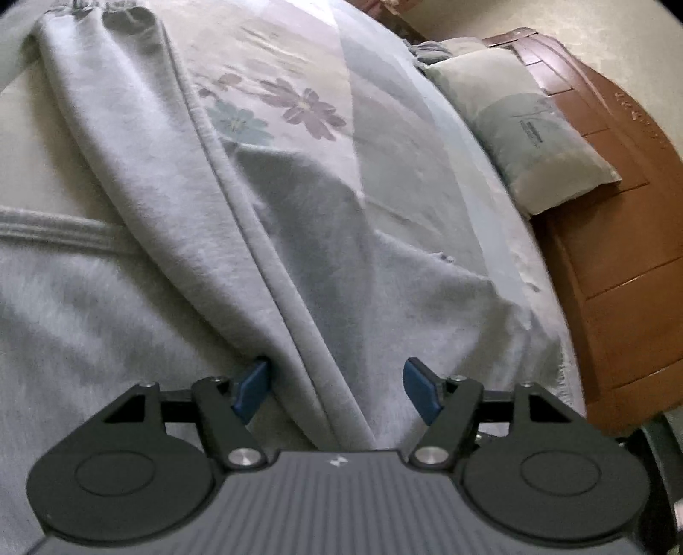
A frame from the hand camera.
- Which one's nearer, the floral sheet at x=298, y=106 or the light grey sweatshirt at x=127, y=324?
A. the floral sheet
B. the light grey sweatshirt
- B.
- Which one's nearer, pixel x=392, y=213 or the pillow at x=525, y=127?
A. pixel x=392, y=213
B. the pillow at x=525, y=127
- A.
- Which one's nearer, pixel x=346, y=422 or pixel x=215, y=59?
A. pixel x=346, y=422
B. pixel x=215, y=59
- A.
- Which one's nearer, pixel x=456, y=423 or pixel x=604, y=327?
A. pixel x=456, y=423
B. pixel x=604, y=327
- A.
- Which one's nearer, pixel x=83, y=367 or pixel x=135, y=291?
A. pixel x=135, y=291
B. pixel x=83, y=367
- B.
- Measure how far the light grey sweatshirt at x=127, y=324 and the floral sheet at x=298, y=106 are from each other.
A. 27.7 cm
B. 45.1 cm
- A.
